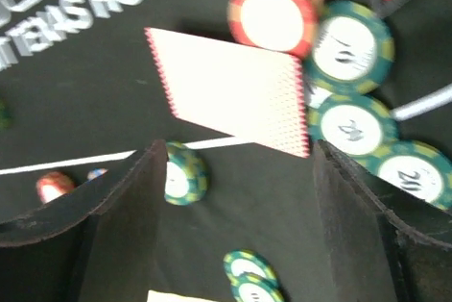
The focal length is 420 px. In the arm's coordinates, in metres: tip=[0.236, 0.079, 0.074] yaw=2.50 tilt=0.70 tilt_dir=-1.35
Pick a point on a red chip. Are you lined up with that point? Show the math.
Red chip: at (273, 15)
Going straight down, the gripper lands at: (309, 113)
Error right in the image ≈ -0.013 m
Error up in the image ≈ 0.047 m
Image right, in the arm's axes = (cos(yaw), sin(yaw)) = (cos(2.50), sin(2.50)) = (-0.801, 0.598)
Image up, in the arm's axes = (-sin(yaw), cos(yaw)) = (-0.598, -0.801)
Move = error right × image right + error up × image up = -0.013 × (-0.801, 0.598) + 0.047 × (-0.598, -0.801) = (-0.018, -0.045) m
New position = tip + move = (0.236, 0.079) + (-0.018, -0.045) = (0.218, 0.034) m
Distance to move = √((-0.018)² + (-0.045)²) = 0.048 m
Lined up (within 0.02 m)? 0.048 ≥ 0.02, so no
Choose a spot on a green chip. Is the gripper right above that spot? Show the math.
Green chip: at (406, 163)
Going straight down, the gripper lands at: (309, 113)
Error right in the image ≈ 0.046 m
Error up in the image ≈ -0.014 m
Image right, in the arm's axes = (cos(yaw), sin(yaw)) = (cos(2.50), sin(2.50)) = (-0.801, 0.598)
Image up, in the arm's axes = (-sin(yaw), cos(yaw)) = (-0.598, -0.801)
Move = error right × image right + error up × image up = 0.046 × (-0.801, 0.598) + (-0.014) × (-0.598, -0.801) = (-0.028, 0.039) m
New position = tip + move = (0.236, 0.079) + (-0.028, 0.039) = (0.208, 0.118) m
Distance to move = √((-0.028)² + 0.039²) = 0.048 m
Lined up (within 0.02 m)? 0.048 ≥ 0.02, so no
